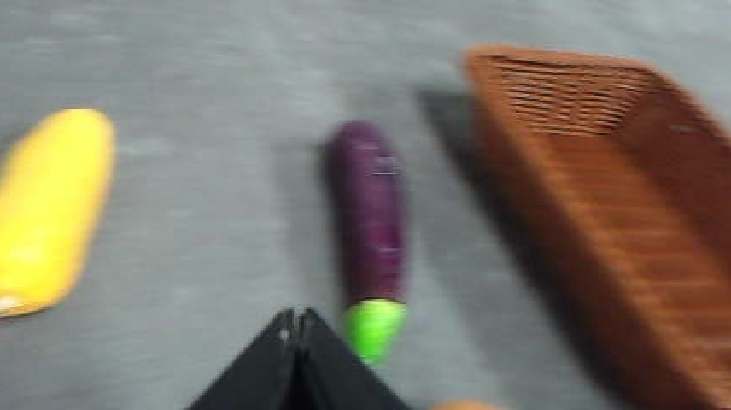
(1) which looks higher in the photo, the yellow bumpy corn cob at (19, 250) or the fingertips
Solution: In the photo, the yellow bumpy corn cob at (19, 250) appears higher than the fingertips.
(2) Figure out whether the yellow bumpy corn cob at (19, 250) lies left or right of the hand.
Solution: For the yellow bumpy corn cob at (19, 250), it's left.
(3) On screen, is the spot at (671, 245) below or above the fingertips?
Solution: In the photo, the spot at (671, 245) is above the fingertips.
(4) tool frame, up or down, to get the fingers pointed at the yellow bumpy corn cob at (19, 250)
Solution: In the gripper frame, the vertical direction toward the yellow bumpy corn cob at (19, 250) is down.
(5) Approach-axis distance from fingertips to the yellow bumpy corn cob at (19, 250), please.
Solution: Roughly 17.7 centimeters ahead of the tips.
